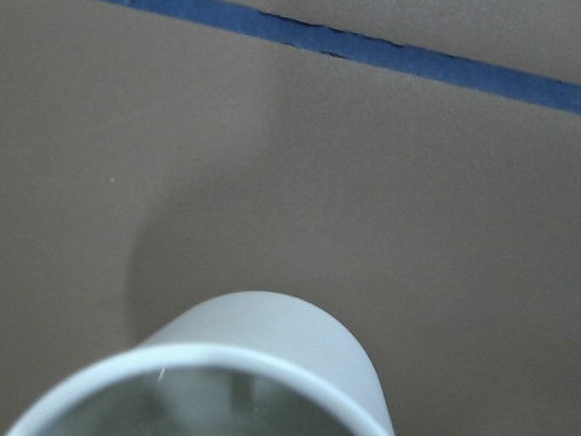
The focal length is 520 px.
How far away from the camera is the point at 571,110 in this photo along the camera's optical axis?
0.604ft

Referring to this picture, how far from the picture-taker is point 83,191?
0.653ft

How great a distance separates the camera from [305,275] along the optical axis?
194mm

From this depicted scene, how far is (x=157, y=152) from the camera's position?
19.6 cm

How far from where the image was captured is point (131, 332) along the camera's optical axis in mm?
200

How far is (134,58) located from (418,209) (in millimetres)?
119

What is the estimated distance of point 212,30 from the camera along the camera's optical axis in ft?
0.633

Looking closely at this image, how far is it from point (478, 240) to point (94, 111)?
149mm

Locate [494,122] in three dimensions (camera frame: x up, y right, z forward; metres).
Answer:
(0.035, 0.074, 0.186)

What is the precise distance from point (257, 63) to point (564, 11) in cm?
11.4

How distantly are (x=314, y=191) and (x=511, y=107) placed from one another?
0.078m

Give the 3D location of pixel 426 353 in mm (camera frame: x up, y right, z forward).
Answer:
(-50, 50, 192)

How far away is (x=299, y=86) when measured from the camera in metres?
0.191

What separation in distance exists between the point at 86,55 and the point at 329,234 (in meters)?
0.112

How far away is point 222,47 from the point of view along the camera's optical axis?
0.193 metres

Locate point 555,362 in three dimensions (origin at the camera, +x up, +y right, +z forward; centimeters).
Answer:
(-5.3, 9.7, 18.8)

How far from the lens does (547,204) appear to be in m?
0.186

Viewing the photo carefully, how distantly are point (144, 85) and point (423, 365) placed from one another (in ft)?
0.478
